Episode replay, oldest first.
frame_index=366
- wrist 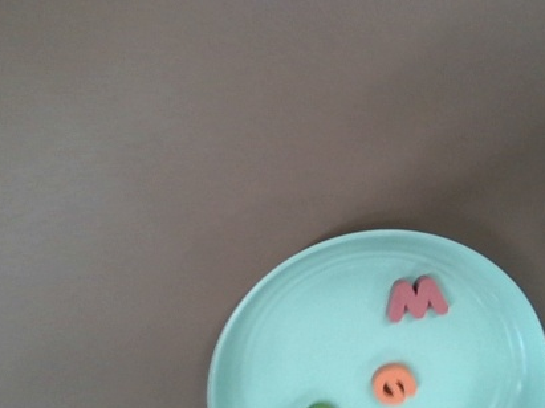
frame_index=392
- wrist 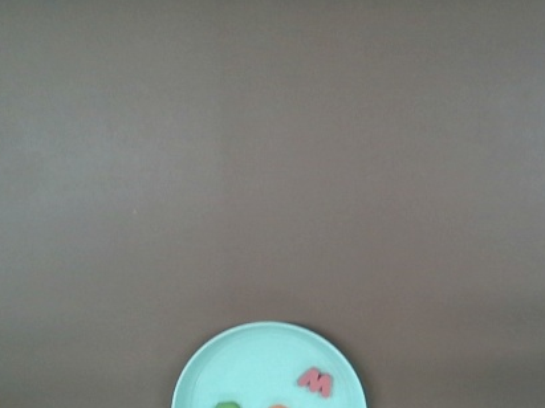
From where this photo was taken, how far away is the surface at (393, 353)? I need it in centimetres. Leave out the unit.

51.2

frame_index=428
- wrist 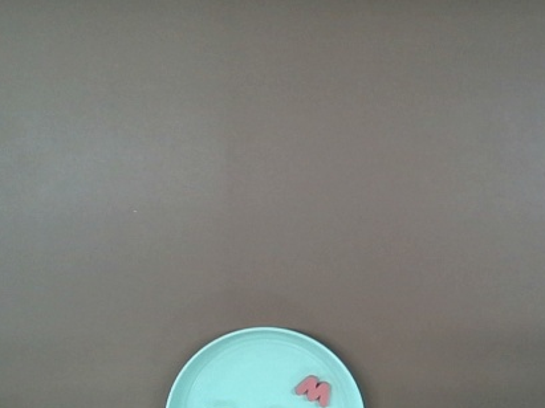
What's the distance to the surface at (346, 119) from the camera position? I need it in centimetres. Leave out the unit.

51.9

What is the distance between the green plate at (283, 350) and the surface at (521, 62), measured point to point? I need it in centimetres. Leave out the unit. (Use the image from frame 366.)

21.0

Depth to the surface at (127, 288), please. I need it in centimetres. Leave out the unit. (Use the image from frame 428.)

53.2

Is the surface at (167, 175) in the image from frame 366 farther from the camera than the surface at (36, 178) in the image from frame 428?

no

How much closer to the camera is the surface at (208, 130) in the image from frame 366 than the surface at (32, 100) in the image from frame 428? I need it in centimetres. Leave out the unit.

26.0

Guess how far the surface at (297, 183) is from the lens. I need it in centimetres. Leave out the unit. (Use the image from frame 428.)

52.1

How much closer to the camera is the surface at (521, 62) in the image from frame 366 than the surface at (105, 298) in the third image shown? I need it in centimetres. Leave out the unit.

26.1

